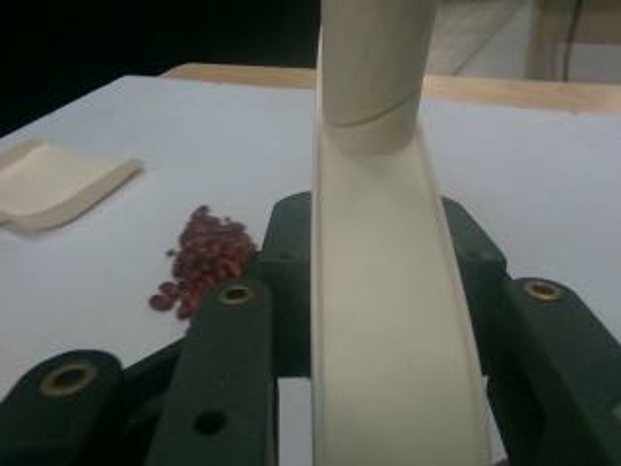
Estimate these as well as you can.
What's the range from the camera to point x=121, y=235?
That's 320mm.

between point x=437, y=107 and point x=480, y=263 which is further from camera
I think point x=437, y=107.

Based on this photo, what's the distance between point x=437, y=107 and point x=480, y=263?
roughly 332mm

